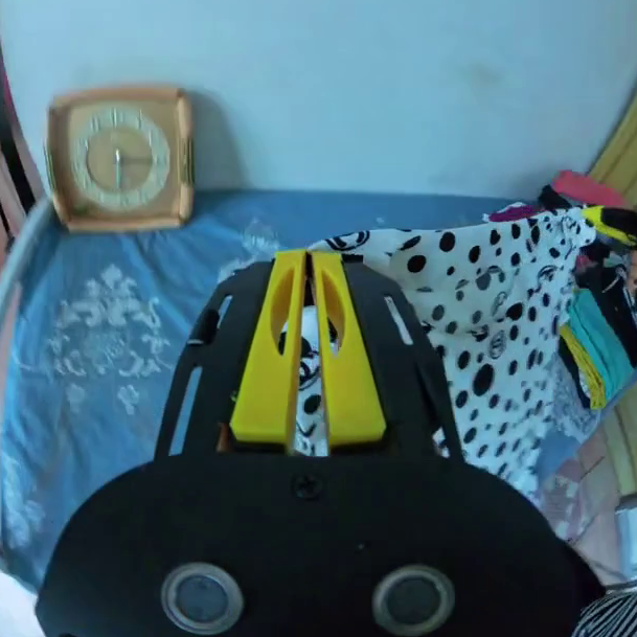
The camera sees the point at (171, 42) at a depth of 41.6 centimeters.
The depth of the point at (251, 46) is 48.4 centimeters.
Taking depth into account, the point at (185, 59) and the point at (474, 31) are 82.6 centimeters apart.
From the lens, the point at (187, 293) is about 66.6 centimeters away.
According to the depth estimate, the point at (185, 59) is 46.4 centimeters from the camera.
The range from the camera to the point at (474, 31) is 51.3 centimeters.
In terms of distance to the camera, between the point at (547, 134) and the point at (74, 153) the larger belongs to the point at (547, 134).
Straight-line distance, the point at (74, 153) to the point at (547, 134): 179.9 centimeters.
